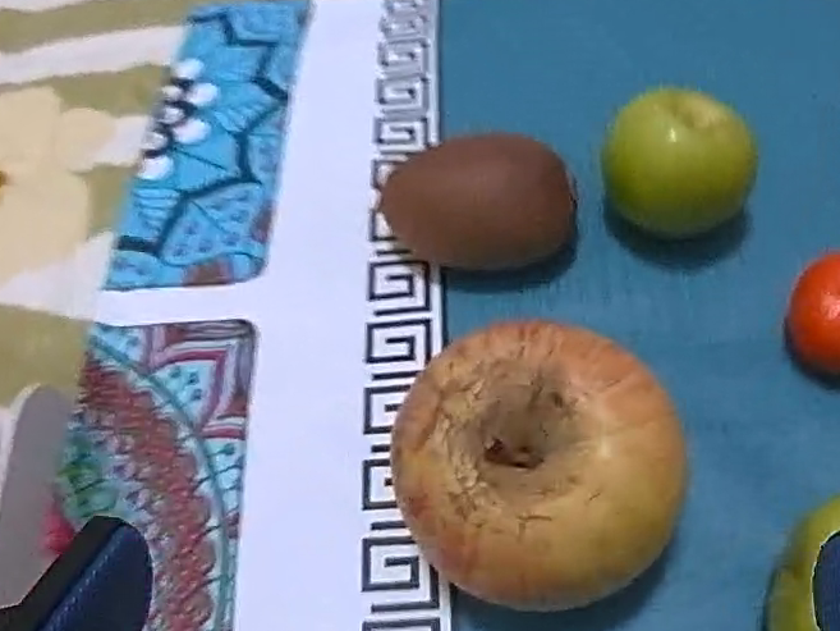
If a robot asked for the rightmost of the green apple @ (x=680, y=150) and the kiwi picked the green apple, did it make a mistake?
No
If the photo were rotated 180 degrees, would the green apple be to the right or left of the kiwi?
Left
